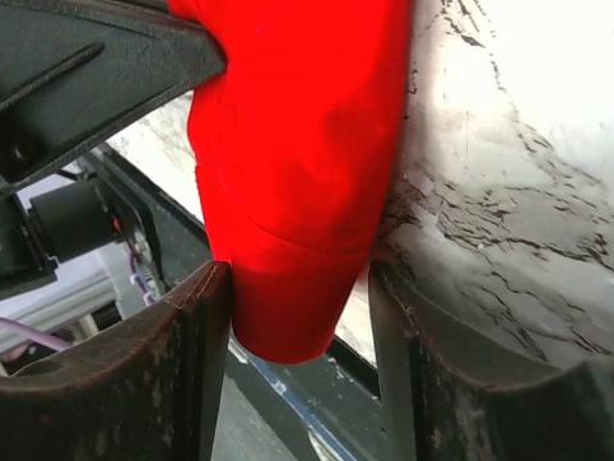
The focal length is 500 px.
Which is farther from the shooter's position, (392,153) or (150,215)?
(150,215)

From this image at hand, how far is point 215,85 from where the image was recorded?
15.2 centimetres

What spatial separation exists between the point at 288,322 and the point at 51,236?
34.1 cm

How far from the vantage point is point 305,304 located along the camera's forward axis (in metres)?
0.140

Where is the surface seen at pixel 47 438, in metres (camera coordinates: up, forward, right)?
(-0.022, 0.053, -0.027)

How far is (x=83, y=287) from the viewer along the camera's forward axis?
2.583 feet

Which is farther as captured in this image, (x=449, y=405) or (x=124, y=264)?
(x=124, y=264)

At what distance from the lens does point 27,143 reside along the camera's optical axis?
0.536 feet

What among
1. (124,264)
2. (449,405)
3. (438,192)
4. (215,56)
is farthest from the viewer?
(124,264)

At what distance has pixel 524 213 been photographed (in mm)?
99

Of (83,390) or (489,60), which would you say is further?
(489,60)

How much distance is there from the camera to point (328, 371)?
0.738ft

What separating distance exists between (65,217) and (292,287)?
1.136ft

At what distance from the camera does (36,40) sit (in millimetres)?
144

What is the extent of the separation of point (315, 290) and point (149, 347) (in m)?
0.061

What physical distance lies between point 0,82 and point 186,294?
97 mm

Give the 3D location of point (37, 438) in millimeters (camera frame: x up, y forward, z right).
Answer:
(-22, 53, -28)

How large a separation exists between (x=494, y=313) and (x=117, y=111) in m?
0.126

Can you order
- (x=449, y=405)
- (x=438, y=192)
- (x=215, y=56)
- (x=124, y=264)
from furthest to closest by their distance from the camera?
1. (x=124, y=264)
2. (x=215, y=56)
3. (x=438, y=192)
4. (x=449, y=405)

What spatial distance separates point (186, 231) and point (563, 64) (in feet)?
0.885

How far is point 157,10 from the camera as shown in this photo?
0.153 metres

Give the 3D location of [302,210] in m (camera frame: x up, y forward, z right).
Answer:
(0.005, 0.125, -0.001)

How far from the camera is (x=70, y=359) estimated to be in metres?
0.078
